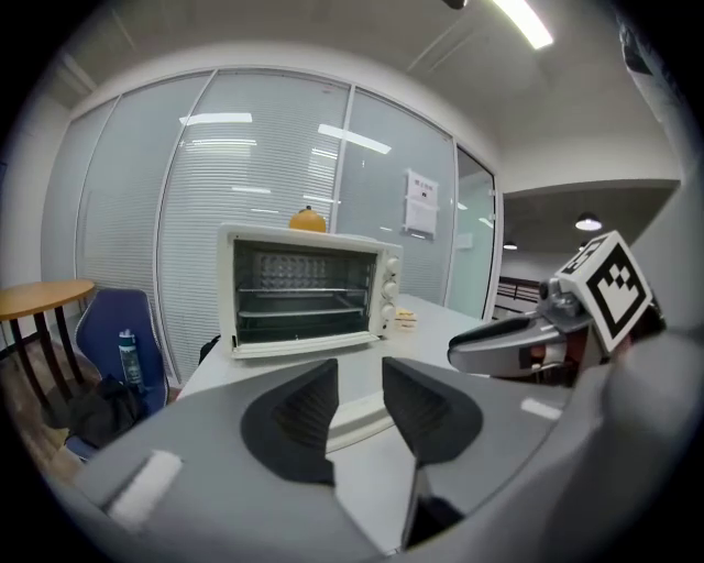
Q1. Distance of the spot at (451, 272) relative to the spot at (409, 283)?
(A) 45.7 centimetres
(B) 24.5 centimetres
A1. (A)

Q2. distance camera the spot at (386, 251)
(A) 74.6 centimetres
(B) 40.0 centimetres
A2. (B)

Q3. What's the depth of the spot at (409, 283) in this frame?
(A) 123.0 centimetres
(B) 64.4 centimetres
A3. (A)

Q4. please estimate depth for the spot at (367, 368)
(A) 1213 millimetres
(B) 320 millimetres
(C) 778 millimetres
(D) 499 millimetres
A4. (B)

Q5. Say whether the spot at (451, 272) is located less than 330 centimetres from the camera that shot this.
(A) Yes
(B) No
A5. (A)

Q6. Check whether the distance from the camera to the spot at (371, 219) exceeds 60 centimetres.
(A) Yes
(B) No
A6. (A)

